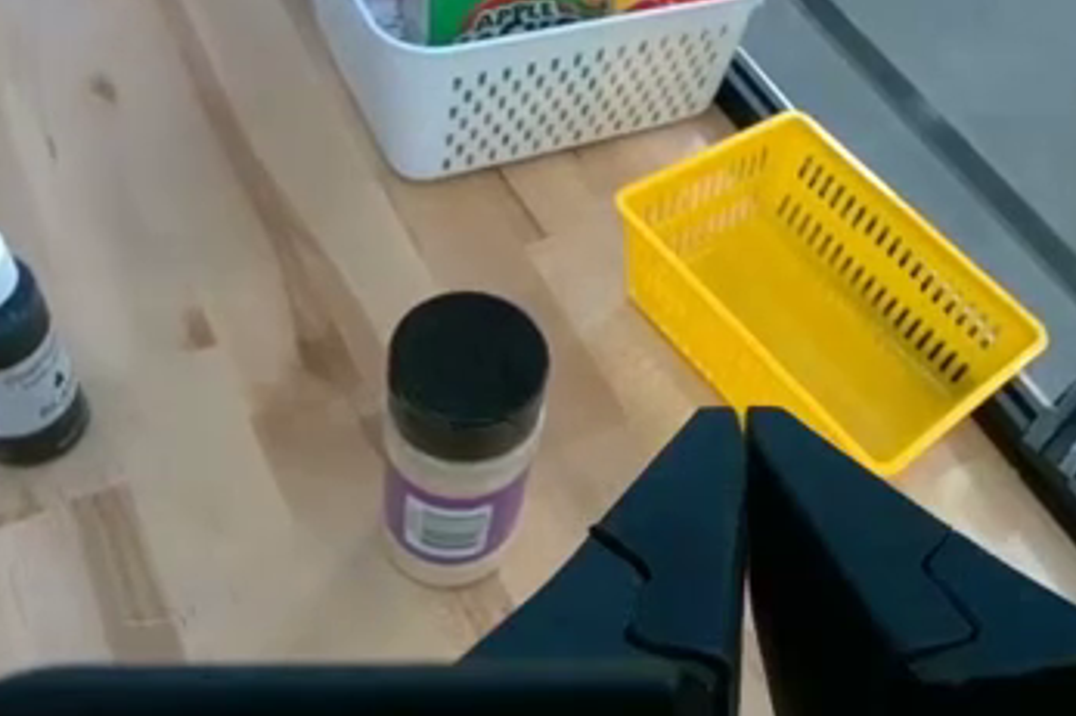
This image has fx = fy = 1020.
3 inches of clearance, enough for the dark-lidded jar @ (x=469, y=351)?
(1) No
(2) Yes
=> 2
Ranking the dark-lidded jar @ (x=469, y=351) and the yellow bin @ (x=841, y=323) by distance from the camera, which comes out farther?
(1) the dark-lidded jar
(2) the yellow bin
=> 2
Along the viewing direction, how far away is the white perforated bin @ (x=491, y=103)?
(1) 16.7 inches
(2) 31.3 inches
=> 1
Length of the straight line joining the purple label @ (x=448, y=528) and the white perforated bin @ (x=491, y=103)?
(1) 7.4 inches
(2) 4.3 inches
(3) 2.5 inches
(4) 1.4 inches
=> 1
